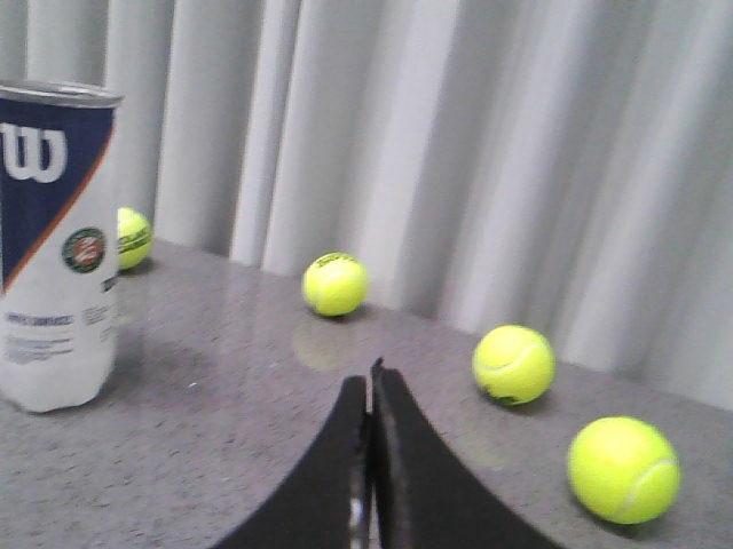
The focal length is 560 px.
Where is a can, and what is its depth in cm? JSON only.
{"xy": [57, 125], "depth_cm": 31.0}
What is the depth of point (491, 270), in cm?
63.3
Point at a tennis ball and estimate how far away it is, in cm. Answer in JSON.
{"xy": [622, 462], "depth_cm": 36.0}
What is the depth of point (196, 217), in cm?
73.3
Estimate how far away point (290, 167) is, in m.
0.658
